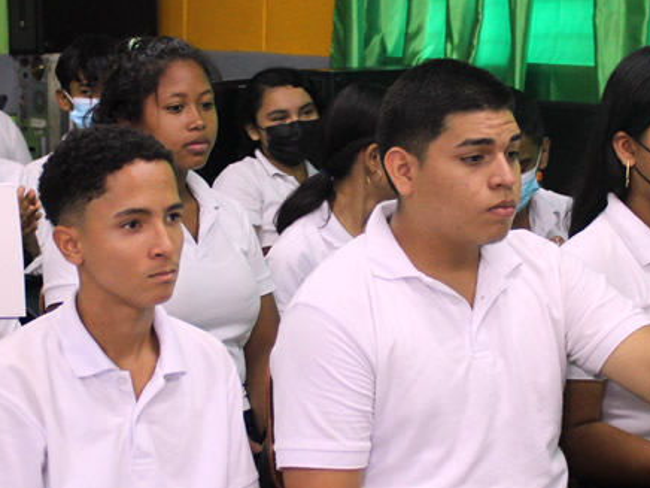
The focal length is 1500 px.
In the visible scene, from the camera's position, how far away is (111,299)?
2079mm

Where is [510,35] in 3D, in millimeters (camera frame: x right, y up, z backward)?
(569, 640, -4654)

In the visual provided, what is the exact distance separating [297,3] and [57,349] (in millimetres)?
3555

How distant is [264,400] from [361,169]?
614mm

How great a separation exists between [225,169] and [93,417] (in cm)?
230

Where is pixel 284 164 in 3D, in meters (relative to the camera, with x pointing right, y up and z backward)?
(-0.12, 0.22, -4.23)

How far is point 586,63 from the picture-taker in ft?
14.8

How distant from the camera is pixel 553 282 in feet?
7.72

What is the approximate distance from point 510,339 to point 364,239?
271 mm

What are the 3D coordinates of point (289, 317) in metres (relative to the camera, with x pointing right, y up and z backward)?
(-0.05, -0.11, -2.23)

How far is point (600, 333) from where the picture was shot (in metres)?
2.32

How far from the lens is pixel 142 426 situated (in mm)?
2024

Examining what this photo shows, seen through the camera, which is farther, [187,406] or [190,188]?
[190,188]

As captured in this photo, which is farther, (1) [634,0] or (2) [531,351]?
(1) [634,0]

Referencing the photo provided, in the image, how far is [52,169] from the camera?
2.23 m

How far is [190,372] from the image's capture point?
2.09m

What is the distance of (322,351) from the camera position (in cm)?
217

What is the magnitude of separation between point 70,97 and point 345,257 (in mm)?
2617

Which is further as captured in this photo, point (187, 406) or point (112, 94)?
point (112, 94)

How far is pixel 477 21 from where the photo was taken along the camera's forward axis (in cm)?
472

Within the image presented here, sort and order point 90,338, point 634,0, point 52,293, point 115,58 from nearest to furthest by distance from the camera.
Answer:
point 90,338, point 52,293, point 115,58, point 634,0

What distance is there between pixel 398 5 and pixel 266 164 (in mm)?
1070

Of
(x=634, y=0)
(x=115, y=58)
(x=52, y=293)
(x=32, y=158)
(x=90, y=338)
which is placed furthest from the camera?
(x=32, y=158)
